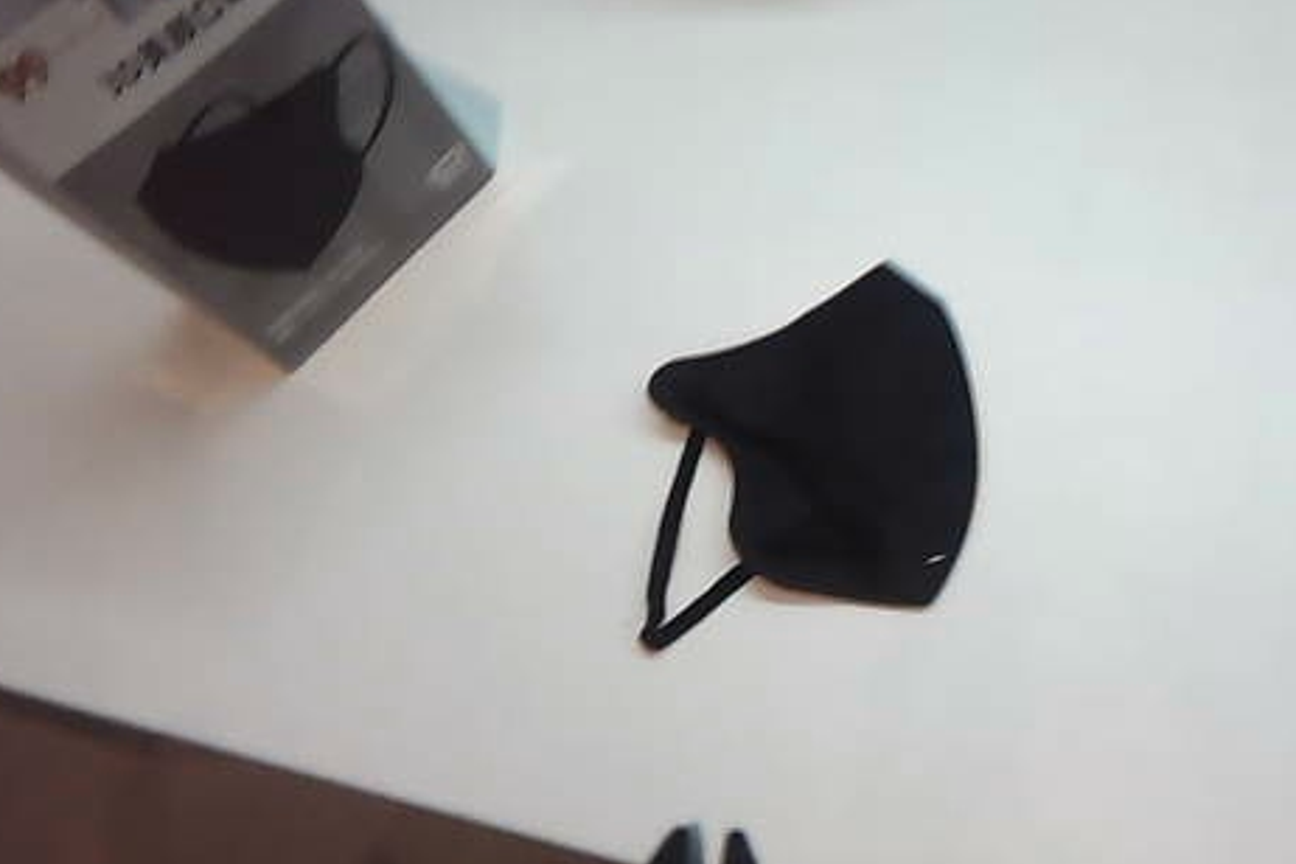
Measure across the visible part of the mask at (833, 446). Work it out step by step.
Actual span ≈ 10.6 cm
Edge pixels: (673, 472), (978, 424)
Apparent span = √((978 - 673)² + (472 - 424)²) = 309 px
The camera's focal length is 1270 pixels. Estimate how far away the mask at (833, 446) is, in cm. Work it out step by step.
Depth = focal length · actual span / apparent span = 1270 · 10.6 / 309 = 43.6 cm
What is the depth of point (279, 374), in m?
0.514
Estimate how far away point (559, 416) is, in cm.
46.8
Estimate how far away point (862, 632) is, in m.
0.396
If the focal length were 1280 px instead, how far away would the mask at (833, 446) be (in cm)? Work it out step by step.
Depth = focal length · actual span / apparent span = 1280 · 10.6 / 309 = 43.9 cm
